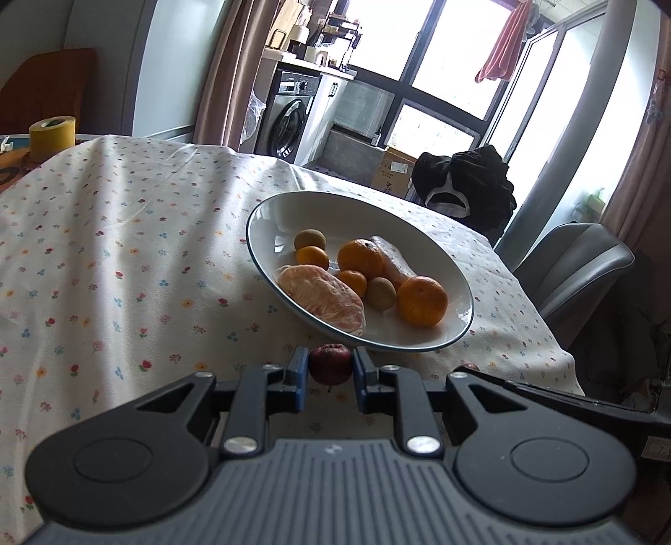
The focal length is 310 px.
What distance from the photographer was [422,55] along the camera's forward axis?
2.072m

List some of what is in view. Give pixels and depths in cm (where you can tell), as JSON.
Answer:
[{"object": "white bowl", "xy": [318, 213], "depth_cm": 31.4}, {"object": "yellow tape roll", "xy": [52, 135]}, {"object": "dark red lychee", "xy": [329, 360], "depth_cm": 13.2}, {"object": "grey chair", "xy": [579, 268], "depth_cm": 84.9}]

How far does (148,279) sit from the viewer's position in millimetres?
203

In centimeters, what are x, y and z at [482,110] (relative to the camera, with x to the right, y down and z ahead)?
(130.5, -146.2, 218.3)

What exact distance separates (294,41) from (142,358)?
222.5 centimetres

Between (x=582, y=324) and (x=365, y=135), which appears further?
(x=365, y=135)

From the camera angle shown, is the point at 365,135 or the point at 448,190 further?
the point at 365,135

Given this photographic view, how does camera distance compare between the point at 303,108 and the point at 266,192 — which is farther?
the point at 303,108

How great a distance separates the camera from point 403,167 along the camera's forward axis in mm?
2266

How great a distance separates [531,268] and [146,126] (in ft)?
4.901

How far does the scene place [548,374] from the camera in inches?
10.56

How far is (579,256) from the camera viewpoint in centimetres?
86.6

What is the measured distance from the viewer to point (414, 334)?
238mm

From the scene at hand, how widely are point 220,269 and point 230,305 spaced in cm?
3.7

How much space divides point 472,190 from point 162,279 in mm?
1148

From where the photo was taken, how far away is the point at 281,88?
4.544ft

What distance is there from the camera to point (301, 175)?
0.441 m

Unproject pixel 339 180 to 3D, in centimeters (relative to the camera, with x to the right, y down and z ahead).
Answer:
(1.2, -15.8, 48.2)
